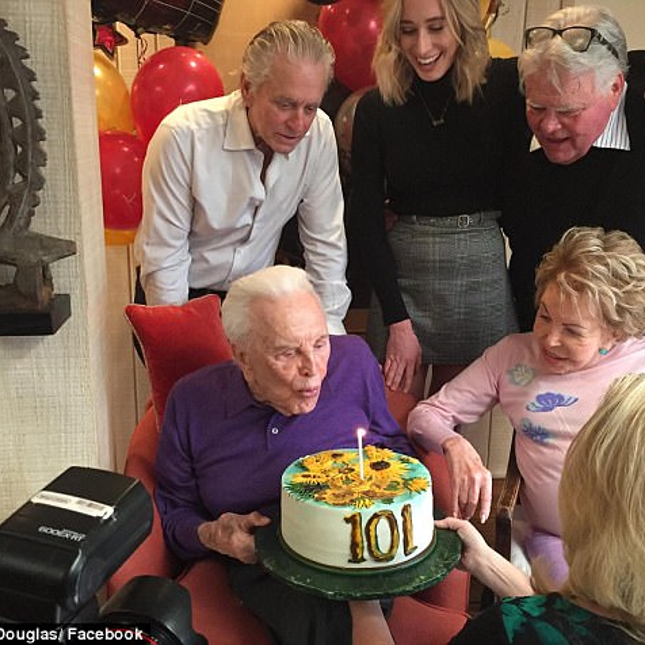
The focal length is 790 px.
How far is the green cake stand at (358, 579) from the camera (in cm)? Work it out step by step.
Opposite edges: (258, 560), (457, 567)
Physical span ≈ 31.3 cm
Span in pixels = √((457 - 258)² + (567 - 560)²) = 199 px
Distance from the camera = focal length · physical span / span in pixels = 790 · 31.3 / 199 = 124.3 cm
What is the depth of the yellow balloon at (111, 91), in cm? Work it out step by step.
Opposite edges: (99, 50), (107, 132)
Physical span ≈ 26.6 cm
Span in pixels = √((107 - 99)² + (132 - 50)²) = 82 px
Distance from the camera = focal length · physical span / span in pixels = 790 · 26.6 / 82 = 256.3 cm
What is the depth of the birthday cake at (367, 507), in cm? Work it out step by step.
Opposite edges: (280, 509), (433, 509)
Physical span ≈ 24.6 cm
Span in pixels = 433 - 280 = 153 px
Distance from the camera = focal length · physical span / span in pixels = 790 · 24.6 / 153 = 127.0 cm
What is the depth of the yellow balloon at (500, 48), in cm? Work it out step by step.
Opposite edges: (489, 52), (515, 53)
Physical span ≈ 8.3 cm
Span in pixels = √((515 - 489)² + (53 - 52)²) = 26 px
Distance from the camera = focal length · physical span / span in pixels = 790 · 8.3 / 26 = 252.2 cm
